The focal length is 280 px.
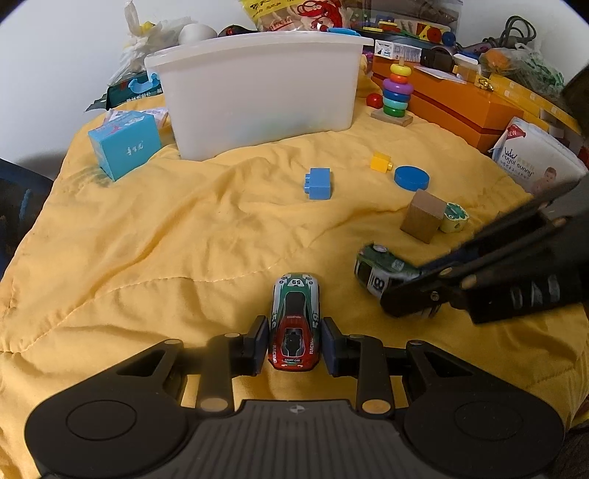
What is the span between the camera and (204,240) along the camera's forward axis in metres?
0.20

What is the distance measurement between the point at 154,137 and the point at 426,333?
36.2cm

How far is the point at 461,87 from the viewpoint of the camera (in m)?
0.30

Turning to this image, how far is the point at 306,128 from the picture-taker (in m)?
0.32

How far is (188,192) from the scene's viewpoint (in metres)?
0.24

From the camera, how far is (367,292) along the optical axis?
178mm

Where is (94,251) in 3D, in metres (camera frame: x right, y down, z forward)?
(-0.174, -0.009, 0.193)

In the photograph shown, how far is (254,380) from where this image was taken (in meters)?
0.14

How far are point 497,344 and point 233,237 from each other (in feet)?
0.69

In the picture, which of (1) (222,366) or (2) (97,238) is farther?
(2) (97,238)

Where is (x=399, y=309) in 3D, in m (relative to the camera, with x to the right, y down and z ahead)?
(0.058, 0.026, 0.141)

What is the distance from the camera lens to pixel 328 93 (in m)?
0.29

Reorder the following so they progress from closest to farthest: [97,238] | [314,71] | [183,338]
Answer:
[183,338] → [97,238] → [314,71]

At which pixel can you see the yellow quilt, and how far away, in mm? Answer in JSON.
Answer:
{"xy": [147, 240], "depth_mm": 200}

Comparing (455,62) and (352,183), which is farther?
(455,62)

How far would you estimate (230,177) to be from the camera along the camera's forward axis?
0.25m

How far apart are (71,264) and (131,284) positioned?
0.08 m

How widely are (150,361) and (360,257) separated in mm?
135

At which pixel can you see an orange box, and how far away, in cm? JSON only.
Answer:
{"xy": [453, 103], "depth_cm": 32.9}
